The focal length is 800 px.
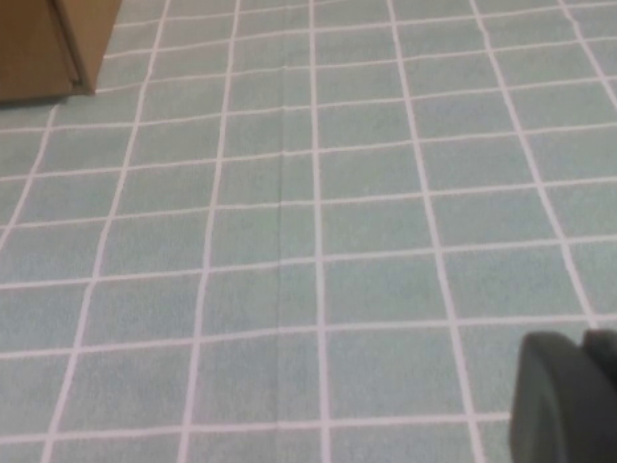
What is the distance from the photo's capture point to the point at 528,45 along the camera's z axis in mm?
445

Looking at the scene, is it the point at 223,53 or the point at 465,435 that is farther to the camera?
the point at 223,53

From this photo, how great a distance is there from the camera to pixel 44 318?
0.307 meters

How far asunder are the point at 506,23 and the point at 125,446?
33.0 centimetres

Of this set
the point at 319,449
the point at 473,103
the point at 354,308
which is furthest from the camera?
the point at 473,103

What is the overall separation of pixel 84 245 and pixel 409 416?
0.526ft

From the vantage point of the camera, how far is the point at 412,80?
16.78 inches

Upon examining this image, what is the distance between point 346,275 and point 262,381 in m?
0.061

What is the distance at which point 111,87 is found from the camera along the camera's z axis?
0.441 metres

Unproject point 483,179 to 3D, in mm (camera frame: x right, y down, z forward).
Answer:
(77, -23, 357)

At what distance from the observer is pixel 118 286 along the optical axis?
31.9 centimetres

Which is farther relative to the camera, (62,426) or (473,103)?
(473,103)

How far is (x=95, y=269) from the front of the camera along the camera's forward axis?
1.073ft

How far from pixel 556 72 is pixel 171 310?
242mm

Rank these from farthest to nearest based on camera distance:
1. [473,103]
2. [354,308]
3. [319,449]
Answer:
[473,103], [354,308], [319,449]

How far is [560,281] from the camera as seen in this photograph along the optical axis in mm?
305

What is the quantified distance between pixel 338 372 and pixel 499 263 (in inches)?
3.23

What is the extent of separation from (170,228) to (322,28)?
0.192m

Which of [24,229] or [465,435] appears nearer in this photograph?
[465,435]

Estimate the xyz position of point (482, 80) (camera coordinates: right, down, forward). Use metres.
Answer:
(0.090, -0.078, 0.421)

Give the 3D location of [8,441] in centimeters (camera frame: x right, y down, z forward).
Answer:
(-10.0, 7.0, 26.3)

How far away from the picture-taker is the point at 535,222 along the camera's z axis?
1.089 feet

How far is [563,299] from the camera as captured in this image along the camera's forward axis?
0.298 m
